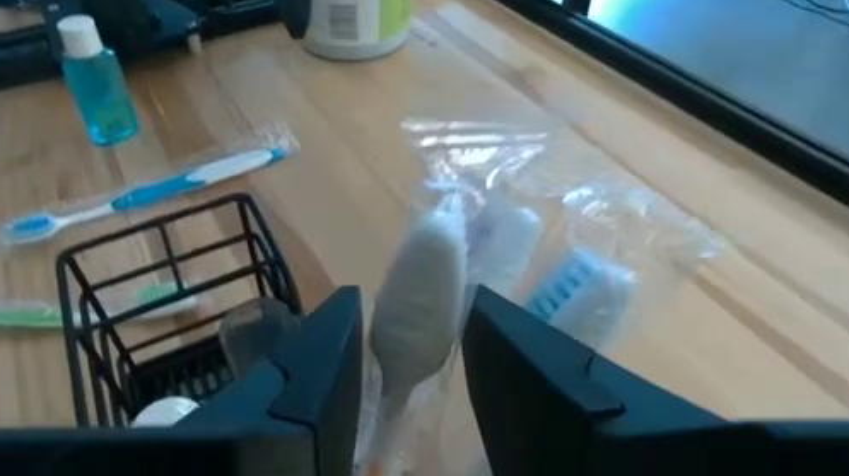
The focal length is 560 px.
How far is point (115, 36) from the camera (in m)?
0.479
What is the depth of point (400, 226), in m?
0.349
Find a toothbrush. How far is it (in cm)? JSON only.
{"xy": [31, 227], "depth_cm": 34.0}
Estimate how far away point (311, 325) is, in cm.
8.5
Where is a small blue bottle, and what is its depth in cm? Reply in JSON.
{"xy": [91, 65], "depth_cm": 37.3}
